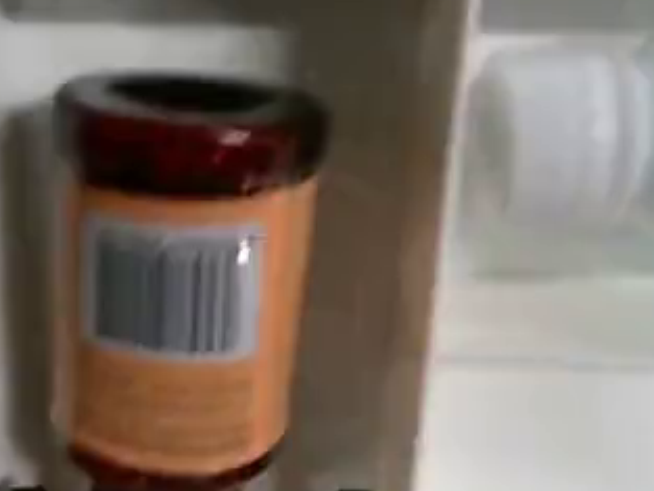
Q: Does the divider located at (446, 207) appear deeper in the image than the point at (487, 372)? (Y/N)
A: N
Q: Kindly provide the distance between the point at (28, 387) and the divider located at (446, 207). I need it in inches.
A: about 3.7 inches
Q: From the camera's viewpoint, is the point at (28, 387) closer in than the point at (166, 402)? (Y/N)
A: N
Q: From where this photo was taken, how far away is the point at (636, 368)? I need it in inches.
A: about 6.9 inches
Q: Need depth of the point at (21, 310) from the camera. I need it in inches.
A: about 6.2 inches
Q: what depth is the point at (421, 126) at
I need it in inches.
A: about 5.9 inches
